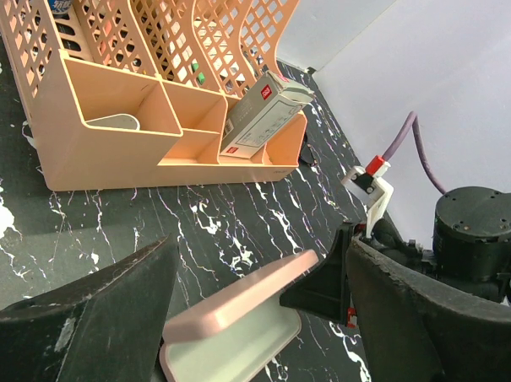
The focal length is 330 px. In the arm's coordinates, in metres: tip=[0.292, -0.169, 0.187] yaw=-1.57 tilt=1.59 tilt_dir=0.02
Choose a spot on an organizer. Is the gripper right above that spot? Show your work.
Organizer: at (170, 63)
Where the gripper would land: (107, 342)
Gap right in the image: about -0.044 m, ignoring height (the point only appears right of the landing spot because of the viewpoint)
Gap up in the image: about 0.310 m
Image right, in the arm's axes = (cos(yaw), sin(yaw)) = (cos(-1.57), sin(-1.57)) = (0.001, -1.000)
Image up, in the arm's axes = (-sin(yaw), cos(yaw)) = (1.000, 0.001)
Move = gap right * image right + gap up * image up = -0.044 * (0.001, -1.000) + 0.310 * (1.000, 0.001) = (0.310, 0.044) m
New position = tip + move = (0.292, -0.169) + (0.310, 0.044) = (0.602, -0.125) m
Distance to move = sqrt(0.310^2 + 0.044^2) = 0.313 m
Lined up (within 0.02 m)? 0.313 >= 0.02, so no
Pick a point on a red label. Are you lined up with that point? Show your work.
Red label: at (265, 92)
Where the gripper would land: (107, 342)
Gap right in the image: about 0.040 m
Gap up in the image: about 0.234 m
Image right, in the arm's axes = (cos(yaw), sin(yaw)) = (cos(-1.57), sin(-1.57)) = (0.001, -1.000)
Image up, in the arm's axes = (-sin(yaw), cos(yaw)) = (1.000, 0.001)
Move = gap right * image right + gap up * image up = 0.040 * (0.001, -1.000) + 0.234 * (1.000, 0.001) = (0.234, -0.040) m
New position = tip + move = (0.292, -0.169) + (0.234, -0.040) = (0.526, -0.209) m
Distance to move = sqrt(0.234^2 + (-0.040)^2) = 0.237 m
Lined up (within 0.02 m)? 0.237 >= 0.02, so no
